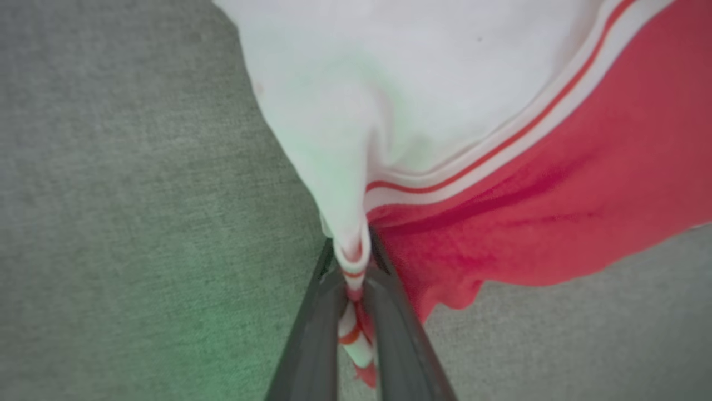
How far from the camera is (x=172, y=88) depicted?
3.52 inches

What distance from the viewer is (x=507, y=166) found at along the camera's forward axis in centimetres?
10.3

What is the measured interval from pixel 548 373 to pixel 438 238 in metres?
0.10

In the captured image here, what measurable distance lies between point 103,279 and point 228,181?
0.06 meters

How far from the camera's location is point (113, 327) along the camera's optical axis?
9.7cm

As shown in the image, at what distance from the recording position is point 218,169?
94 mm

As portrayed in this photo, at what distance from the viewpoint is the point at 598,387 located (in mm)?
139

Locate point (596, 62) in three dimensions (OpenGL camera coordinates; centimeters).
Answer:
(9.4, 5.0, -10.0)

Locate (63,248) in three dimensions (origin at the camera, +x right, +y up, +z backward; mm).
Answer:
(-102, -20, -91)

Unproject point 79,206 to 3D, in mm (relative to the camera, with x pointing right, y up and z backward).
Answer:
(-94, -5, -90)

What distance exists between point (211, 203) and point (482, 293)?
11.4 cm

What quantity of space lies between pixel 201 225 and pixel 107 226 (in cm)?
3.2

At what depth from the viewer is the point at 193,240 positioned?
0.10m

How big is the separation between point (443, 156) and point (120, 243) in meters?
0.12

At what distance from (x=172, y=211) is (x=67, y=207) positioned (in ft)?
0.12

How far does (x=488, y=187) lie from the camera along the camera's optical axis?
0.10 meters

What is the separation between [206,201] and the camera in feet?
0.31

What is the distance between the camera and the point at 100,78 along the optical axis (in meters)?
0.09
